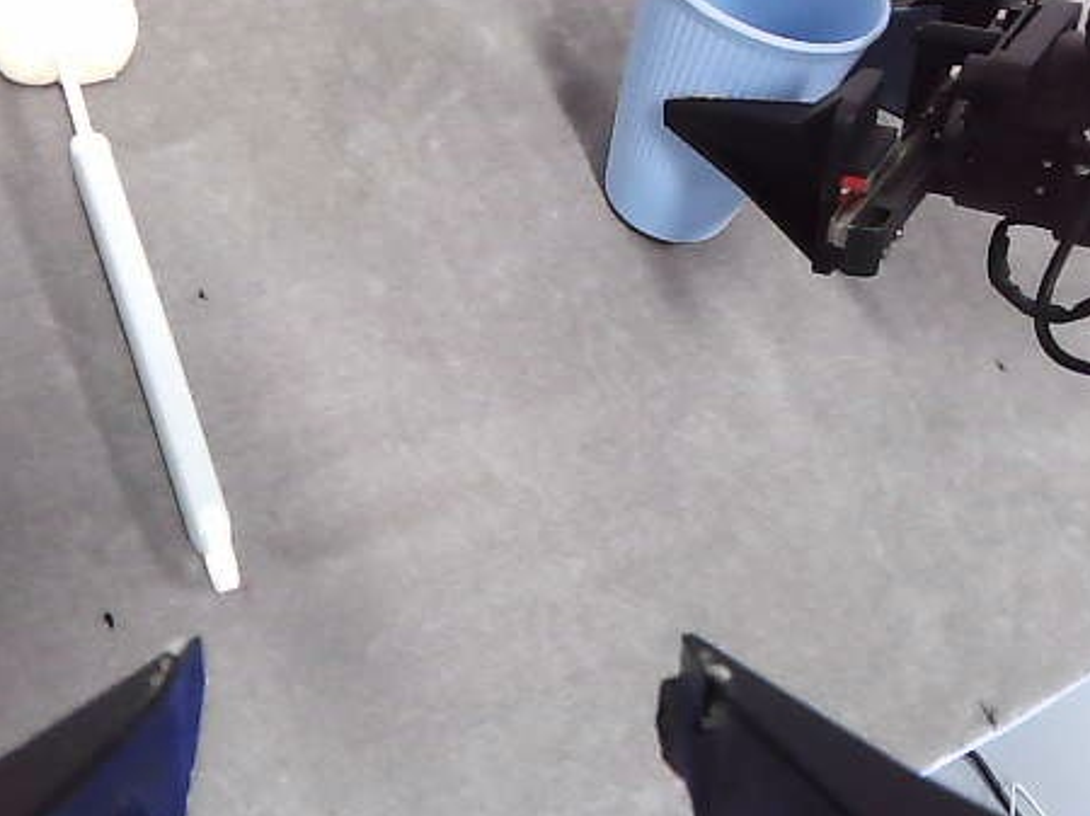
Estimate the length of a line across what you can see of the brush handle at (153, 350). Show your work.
Real span ≈ 16.7 cm
Edges: (84, 130), (229, 590)
Apparent span = √((229 − 84)² + (590 − 130)²) = 482 px
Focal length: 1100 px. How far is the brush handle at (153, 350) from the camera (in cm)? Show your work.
Distance = focal length × real span / apparent span = 1100 × 16.7 / 482 = 38.1 cm
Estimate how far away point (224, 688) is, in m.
0.34
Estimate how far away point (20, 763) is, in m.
0.10
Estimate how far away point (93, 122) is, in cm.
41.2
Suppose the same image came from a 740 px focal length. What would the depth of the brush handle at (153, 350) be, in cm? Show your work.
Distance = focal length × real span / apparent span = 740 × 16.7 / 482 = 25.6 cm
